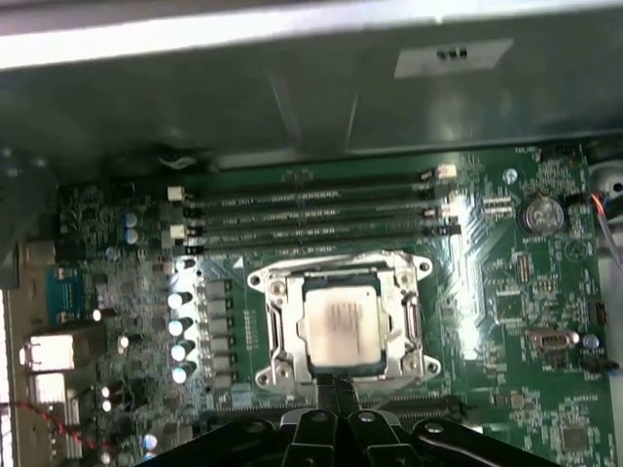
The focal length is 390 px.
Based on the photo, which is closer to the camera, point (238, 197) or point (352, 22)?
point (352, 22)

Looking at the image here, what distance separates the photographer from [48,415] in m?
0.20

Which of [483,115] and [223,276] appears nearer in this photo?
[483,115]

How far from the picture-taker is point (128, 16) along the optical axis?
71 mm

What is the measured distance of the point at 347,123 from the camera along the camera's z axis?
0.16m

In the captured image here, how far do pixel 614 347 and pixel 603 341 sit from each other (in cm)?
2.2

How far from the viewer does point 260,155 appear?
0.21 meters

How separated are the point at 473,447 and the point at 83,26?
12.8 centimetres

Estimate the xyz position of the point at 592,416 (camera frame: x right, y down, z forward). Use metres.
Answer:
(0.154, 0.098, 0.209)

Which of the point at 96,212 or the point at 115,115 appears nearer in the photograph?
the point at 115,115

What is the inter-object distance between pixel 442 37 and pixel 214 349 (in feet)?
0.60

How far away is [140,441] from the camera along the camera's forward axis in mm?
218

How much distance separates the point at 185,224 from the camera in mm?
205

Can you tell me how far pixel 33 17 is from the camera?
0.07 metres

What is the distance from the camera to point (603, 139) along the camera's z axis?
0.667 ft

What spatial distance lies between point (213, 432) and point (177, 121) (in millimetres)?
113

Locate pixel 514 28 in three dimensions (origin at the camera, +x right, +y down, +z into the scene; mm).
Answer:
(51, -52, 95)

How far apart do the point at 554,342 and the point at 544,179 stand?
3.49 inches

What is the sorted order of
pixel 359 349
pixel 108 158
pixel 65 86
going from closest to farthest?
pixel 65 86, pixel 108 158, pixel 359 349

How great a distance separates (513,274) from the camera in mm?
212

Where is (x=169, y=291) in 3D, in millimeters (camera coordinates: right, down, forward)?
(-81, 31, 220)

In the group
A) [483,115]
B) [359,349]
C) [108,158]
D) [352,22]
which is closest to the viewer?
[352,22]

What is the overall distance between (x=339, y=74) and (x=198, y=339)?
0.16 metres
